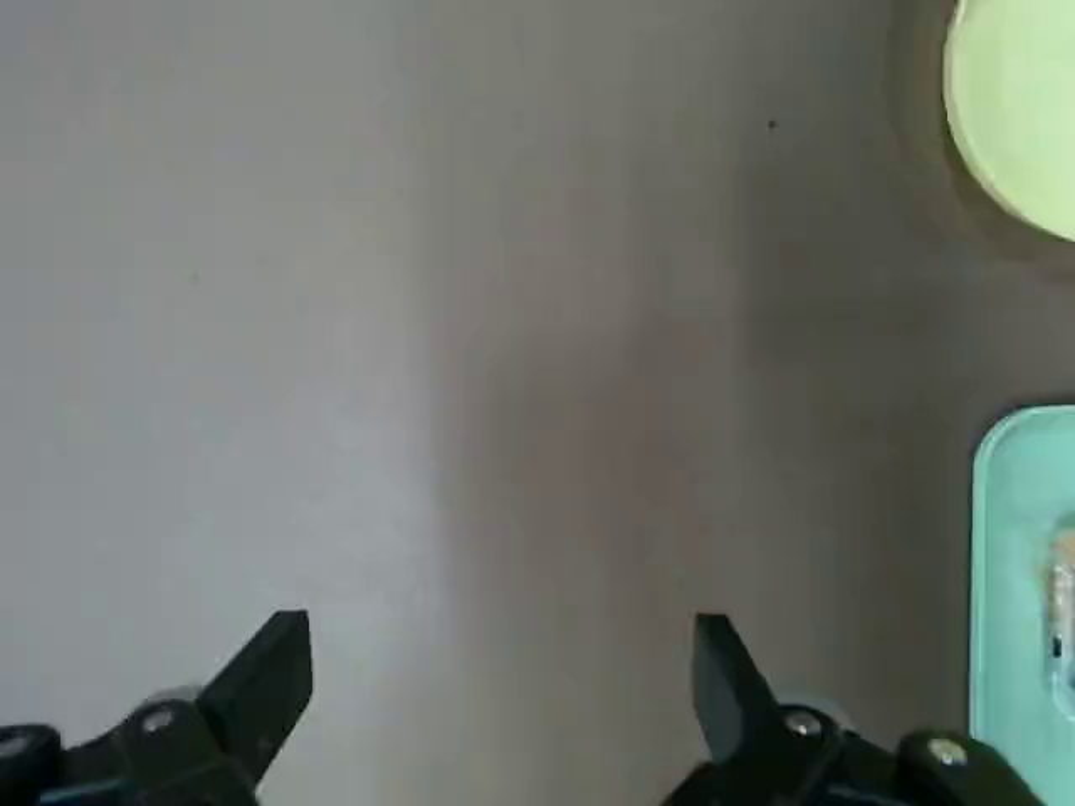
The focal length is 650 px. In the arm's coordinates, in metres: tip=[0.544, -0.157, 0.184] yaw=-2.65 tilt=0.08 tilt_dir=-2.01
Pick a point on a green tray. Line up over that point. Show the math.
Green tray: pixel (1025, 462)
Going straight down, the gripper lands at: (507, 481)
Error right in the picture ≈ 0.283 m
Error up in the picture ≈ 0.007 m
Picture right, in the arm's axes = (cos(yaw), sin(yaw)) = (cos(-2.65), sin(-2.65)) = (-0.882, -0.472)
Picture up, in the arm's axes = (-sin(yaw), cos(yaw)) = (0.472, -0.882)
Move = error right · picture right + error up · picture up = 0.283 · (-0.882, -0.472) + 0.007 · (0.472, -0.882) = (-0.246, -0.140) m
New position = tip + move = (0.544, -0.157) + (-0.246, -0.140) = (0.298, -0.297) m
Distance to move = √((-0.246)² + (-0.140)²) = 0.283 m
Lined up before the move (within 0.02 m)? 0.283 ≥ 0.02, so no
